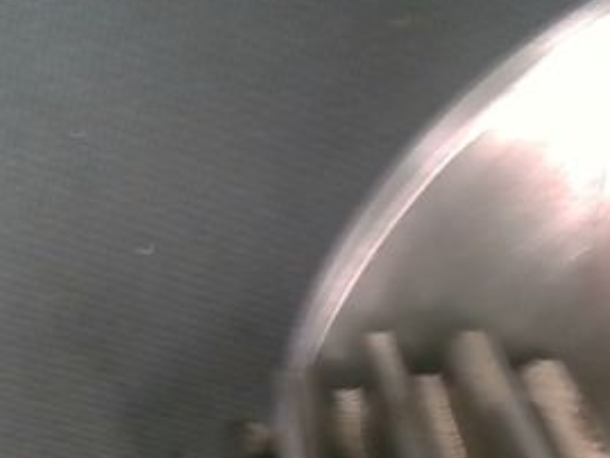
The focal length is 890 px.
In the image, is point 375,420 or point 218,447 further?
point 218,447

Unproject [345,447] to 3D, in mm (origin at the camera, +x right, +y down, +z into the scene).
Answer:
(4, 21, 84)

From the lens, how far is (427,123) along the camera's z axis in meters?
0.09

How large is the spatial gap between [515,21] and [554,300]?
3.0 centimetres

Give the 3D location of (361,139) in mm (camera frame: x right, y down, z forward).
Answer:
(6, -9, 93)

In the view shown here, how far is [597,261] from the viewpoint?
96 mm

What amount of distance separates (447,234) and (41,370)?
49 millimetres

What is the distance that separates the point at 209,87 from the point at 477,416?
0.04m

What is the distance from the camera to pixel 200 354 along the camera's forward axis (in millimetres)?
103

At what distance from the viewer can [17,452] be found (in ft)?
0.35

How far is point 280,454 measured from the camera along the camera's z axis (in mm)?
87

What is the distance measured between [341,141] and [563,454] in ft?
0.13

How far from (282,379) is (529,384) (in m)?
0.03

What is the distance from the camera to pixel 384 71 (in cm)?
9.1

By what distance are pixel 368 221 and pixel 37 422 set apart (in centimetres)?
4.7

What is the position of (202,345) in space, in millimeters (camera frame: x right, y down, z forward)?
(-12, 14, 103)

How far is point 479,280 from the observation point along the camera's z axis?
0.10m

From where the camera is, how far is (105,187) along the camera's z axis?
94 mm

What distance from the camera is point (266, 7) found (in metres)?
0.09
